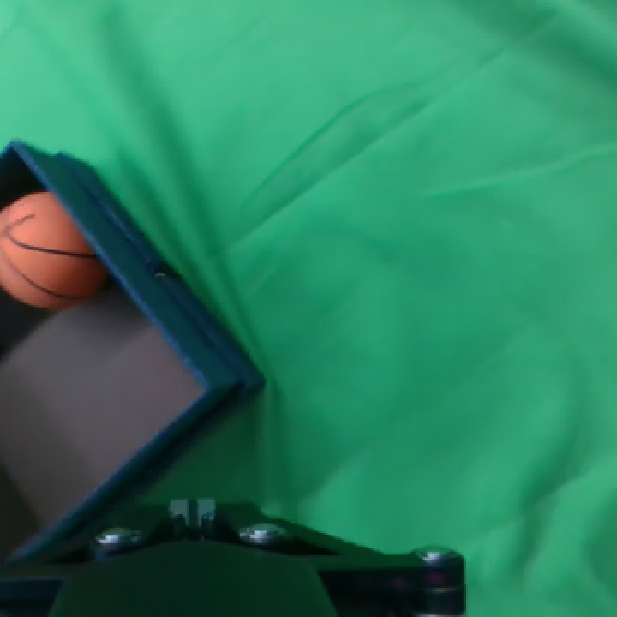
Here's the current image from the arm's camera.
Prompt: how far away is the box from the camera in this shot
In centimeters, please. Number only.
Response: 42.9

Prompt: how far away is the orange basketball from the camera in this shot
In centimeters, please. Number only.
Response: 36.6

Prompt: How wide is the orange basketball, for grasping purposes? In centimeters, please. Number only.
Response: 4.7

